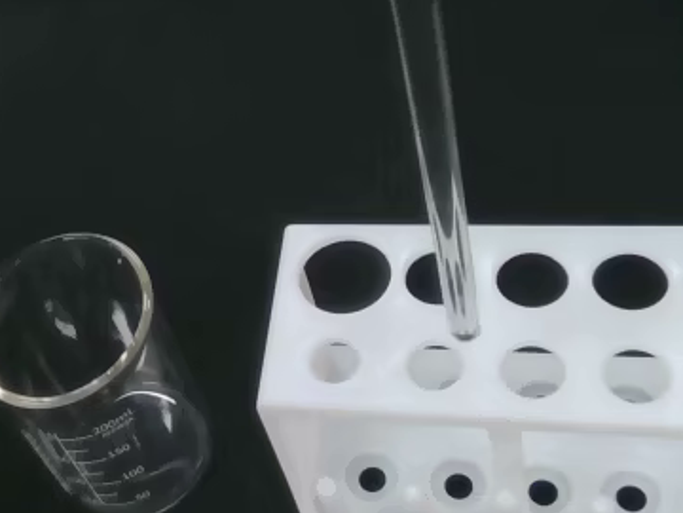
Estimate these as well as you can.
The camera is 41.3 cm above the table.
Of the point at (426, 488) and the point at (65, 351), the point at (426, 488) is lower.
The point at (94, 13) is 0.0 cm above the table.
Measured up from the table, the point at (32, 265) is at 9.1 cm.
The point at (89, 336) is 4.8 cm above the table.
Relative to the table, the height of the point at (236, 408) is 0.0 cm.
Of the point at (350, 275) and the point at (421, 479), the point at (350, 275) is higher.
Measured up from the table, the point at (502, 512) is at 2.5 cm.
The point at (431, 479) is 1.6 cm above the table.
